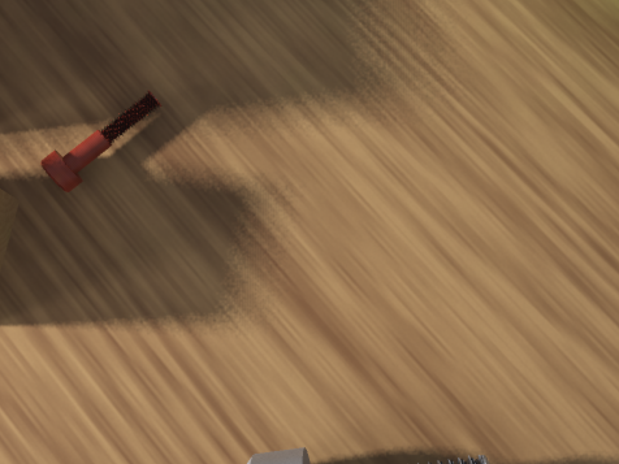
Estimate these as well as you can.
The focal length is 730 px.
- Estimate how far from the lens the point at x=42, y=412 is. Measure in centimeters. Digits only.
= 20.4
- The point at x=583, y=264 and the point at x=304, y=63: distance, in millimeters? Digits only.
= 101
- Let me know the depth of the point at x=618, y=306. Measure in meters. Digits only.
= 0.197
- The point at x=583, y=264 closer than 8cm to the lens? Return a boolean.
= false
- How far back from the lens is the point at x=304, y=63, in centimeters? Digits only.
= 22.4
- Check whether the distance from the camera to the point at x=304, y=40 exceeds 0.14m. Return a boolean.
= true
